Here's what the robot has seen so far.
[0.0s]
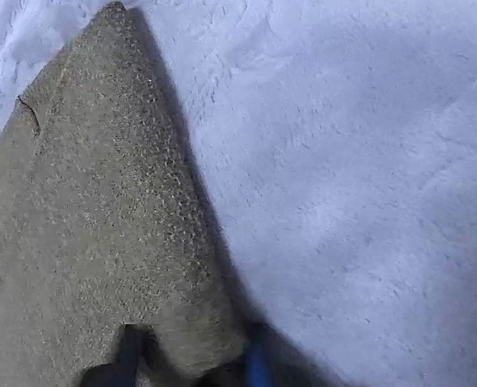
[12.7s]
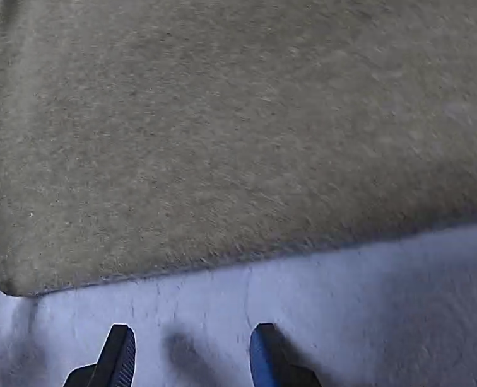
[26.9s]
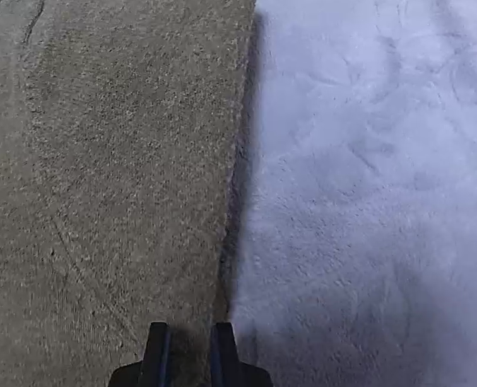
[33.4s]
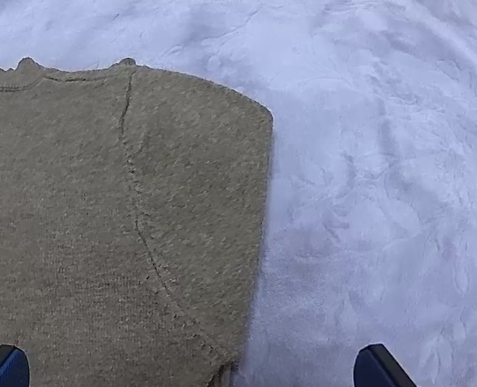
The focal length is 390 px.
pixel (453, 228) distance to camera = 252 millimetres
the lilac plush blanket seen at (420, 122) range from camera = 277 millimetres
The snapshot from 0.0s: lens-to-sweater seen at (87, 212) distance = 145 millimetres
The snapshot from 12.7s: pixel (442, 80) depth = 87 millimetres
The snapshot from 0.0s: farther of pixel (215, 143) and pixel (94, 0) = pixel (94, 0)
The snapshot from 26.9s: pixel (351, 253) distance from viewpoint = 133 millimetres
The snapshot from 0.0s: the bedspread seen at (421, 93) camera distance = 86 millimetres
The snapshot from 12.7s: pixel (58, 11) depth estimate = 160 millimetres
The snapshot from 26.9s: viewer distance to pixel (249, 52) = 155 millimetres
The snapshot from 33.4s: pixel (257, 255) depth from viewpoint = 233 millimetres
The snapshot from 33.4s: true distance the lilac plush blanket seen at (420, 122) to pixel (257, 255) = 167 millimetres
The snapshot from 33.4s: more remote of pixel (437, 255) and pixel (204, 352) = pixel (437, 255)
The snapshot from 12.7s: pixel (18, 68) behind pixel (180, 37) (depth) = 52 millimetres
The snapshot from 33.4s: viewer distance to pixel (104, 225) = 226 millimetres
